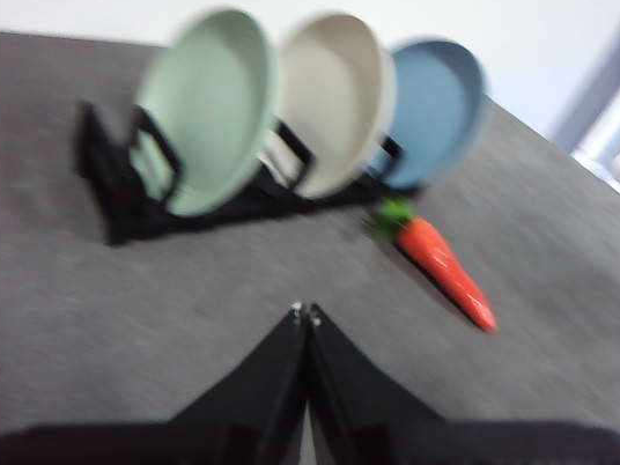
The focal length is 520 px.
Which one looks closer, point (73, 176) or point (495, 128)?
point (73, 176)

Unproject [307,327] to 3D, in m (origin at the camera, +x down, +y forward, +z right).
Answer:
(0.021, 0.116, -0.001)

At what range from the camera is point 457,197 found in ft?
2.444

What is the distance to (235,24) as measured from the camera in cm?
49.3

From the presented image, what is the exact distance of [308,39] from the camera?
0.594m

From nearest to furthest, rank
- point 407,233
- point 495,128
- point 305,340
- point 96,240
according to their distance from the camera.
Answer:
point 305,340, point 96,240, point 407,233, point 495,128

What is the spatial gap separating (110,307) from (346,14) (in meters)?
0.373

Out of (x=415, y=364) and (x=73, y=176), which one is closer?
(x=415, y=364)

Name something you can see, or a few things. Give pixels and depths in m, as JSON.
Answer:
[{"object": "green plate", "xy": [208, 109], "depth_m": 0.520}]

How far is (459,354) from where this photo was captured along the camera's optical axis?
1.647 feet

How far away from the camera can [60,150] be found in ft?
1.767

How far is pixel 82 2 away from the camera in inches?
28.34

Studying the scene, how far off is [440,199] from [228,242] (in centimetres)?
33.7

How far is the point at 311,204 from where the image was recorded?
58.7cm

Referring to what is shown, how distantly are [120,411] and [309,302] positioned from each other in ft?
0.626

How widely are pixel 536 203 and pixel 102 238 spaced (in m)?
0.639

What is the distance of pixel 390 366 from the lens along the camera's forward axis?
1.514ft

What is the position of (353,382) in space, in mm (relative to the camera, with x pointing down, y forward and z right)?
(26, 92, 7)
